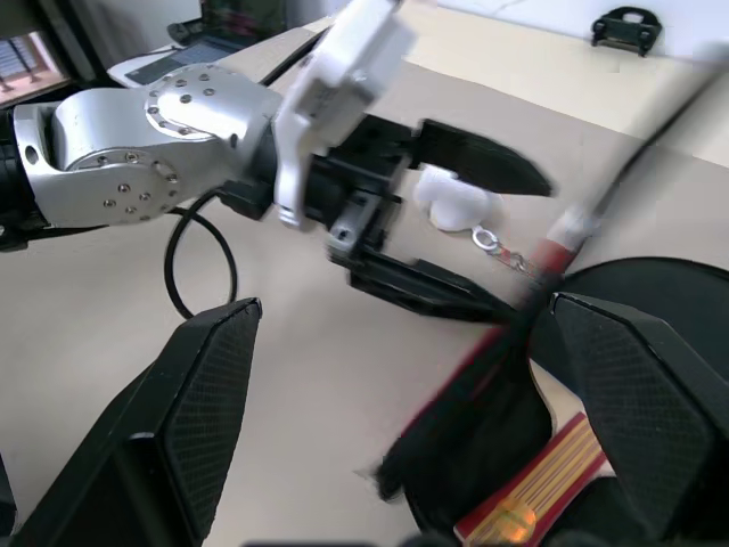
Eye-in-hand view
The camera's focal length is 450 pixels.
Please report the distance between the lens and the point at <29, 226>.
Approximately 23.3 centimetres.

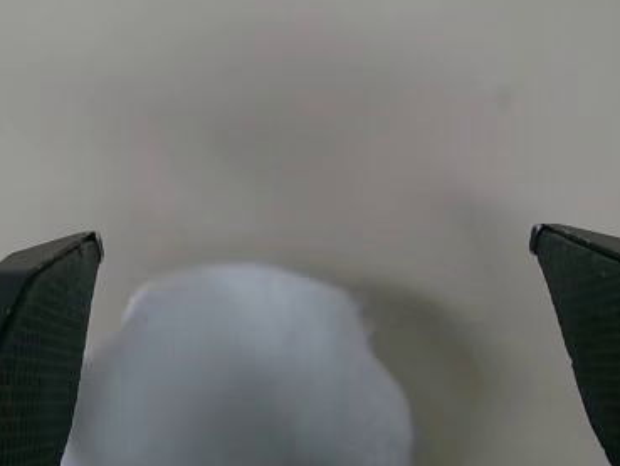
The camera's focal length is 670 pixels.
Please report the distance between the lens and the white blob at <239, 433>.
Approximately 9.9 centimetres.

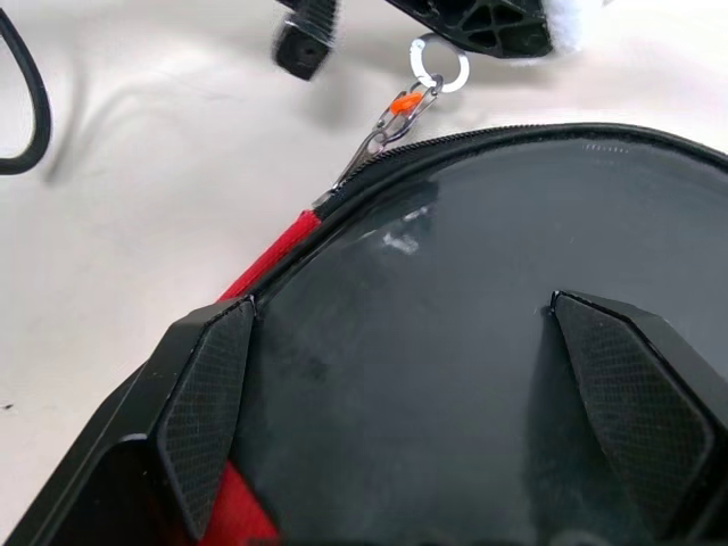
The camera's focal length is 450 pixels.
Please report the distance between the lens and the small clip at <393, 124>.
Approximately 13.7 centimetres.

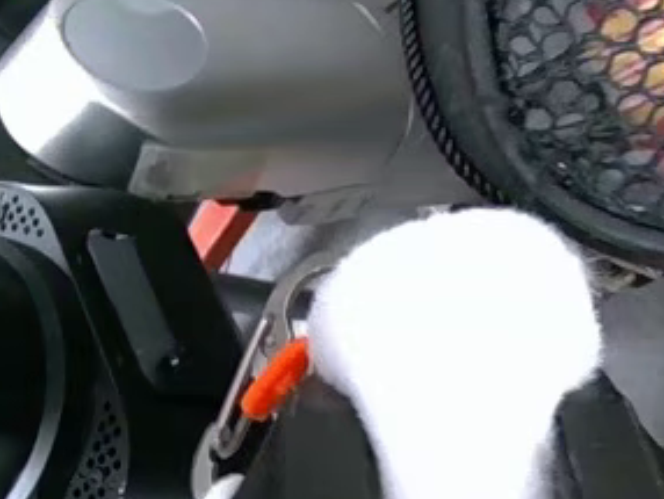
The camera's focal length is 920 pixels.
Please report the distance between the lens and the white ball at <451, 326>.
Approximately 7.8 centimetres.

